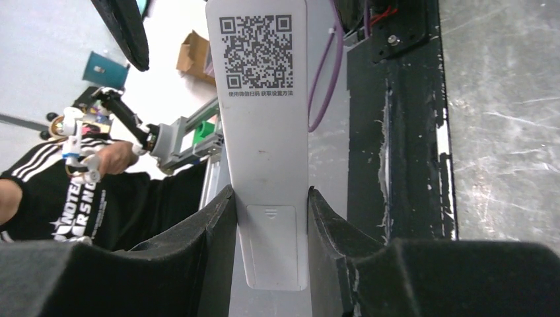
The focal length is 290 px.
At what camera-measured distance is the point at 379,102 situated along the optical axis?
34.2cm

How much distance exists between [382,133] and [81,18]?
2.856m

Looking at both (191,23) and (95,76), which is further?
(191,23)

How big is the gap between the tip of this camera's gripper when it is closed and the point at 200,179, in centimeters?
87.4

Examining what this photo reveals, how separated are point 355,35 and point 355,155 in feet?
0.603

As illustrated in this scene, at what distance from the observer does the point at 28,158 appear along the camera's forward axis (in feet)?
2.571

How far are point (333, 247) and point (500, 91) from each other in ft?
0.850

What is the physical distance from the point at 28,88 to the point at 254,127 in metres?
2.721

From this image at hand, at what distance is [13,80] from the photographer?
6.648 feet

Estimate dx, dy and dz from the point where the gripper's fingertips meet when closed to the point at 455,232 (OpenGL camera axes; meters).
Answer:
(0.152, -0.046, -0.094)

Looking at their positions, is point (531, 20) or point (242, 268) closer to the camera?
point (531, 20)

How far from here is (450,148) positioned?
26.6 cm

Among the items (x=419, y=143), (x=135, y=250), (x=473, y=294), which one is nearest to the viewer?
(x=473, y=294)

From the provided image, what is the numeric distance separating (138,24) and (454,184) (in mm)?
265

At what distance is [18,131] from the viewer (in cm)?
199.9

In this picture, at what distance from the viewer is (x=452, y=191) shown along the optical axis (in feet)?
0.833

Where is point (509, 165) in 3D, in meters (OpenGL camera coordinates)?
(0.179, -0.007, -0.226)

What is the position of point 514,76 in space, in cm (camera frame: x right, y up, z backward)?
(19.5, 6.9, -24.1)

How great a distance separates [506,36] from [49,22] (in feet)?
9.646

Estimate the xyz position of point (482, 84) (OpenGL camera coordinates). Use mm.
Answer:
(181, 66, -260)

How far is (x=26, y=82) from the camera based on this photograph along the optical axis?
2.055m

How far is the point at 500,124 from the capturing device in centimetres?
23.9

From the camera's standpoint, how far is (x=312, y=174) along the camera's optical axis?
403 millimetres

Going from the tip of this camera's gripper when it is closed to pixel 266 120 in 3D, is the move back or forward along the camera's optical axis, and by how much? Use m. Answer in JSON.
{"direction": "back", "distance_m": 0.035}

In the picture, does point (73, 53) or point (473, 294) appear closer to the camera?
point (473, 294)

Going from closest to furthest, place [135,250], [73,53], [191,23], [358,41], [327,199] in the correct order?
[135,250] < [327,199] < [358,41] < [73,53] < [191,23]

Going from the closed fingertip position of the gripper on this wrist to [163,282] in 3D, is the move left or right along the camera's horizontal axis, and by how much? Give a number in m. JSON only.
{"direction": "left", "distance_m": 0.017}
